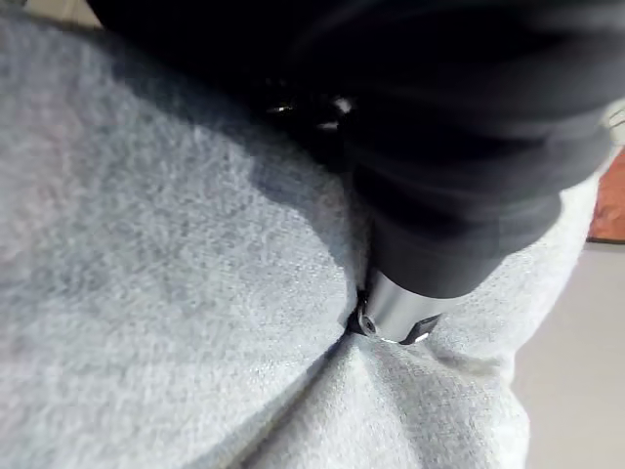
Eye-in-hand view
Question: What's the distance from my viewpoint to the spot at column 431, row 355?
Answer: 9.8 centimetres

Question: Say the depth of the grey cushion @ column 146, row 294.
Answer: 6.3 centimetres

Question: Is the spot at column 486, row 344 farther from the camera than the spot at column 426, row 282, or is it the other way around?
Answer: the spot at column 486, row 344

Question: Compared to the spot at column 116, row 69, how much farther from the lens is the spot at column 437, row 365?
Answer: 4.1 centimetres

Question: Find the depth of the spot at column 139, row 309.
Answer: 6.2 centimetres

